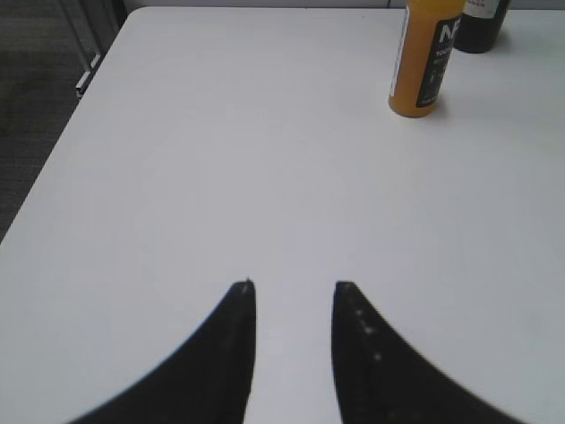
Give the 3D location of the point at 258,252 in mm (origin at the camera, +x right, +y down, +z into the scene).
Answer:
(-20, 33, 366)

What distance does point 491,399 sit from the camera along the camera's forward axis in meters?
0.288

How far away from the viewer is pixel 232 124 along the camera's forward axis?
0.468 meters

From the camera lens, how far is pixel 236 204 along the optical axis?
399 mm

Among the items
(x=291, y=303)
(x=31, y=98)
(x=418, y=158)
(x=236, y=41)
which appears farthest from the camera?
(x=31, y=98)

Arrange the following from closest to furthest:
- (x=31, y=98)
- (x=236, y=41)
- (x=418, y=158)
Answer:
1. (x=418, y=158)
2. (x=236, y=41)
3. (x=31, y=98)

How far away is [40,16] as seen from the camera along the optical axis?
6.295 ft

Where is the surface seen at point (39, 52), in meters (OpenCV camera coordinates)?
(-0.962, -0.633, 1.747)

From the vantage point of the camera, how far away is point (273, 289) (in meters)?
0.344

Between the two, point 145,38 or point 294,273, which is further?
point 145,38

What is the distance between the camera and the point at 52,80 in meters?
1.626

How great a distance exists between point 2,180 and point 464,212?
1.376 metres

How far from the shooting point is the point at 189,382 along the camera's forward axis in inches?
2.88

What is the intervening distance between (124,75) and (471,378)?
485 mm

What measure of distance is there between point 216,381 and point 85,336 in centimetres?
29.7

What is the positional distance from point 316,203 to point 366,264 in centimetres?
7.5

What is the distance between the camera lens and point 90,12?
0.601 metres

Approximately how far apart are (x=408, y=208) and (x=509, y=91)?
0.202m

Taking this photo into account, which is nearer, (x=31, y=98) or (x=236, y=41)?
(x=236, y=41)

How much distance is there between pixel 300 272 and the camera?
1.154 ft

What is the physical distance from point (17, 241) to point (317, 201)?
0.264 meters

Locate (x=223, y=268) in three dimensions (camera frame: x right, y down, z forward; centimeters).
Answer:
(-4.8, 4.6, 35.9)

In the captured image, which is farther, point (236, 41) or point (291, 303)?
point (236, 41)
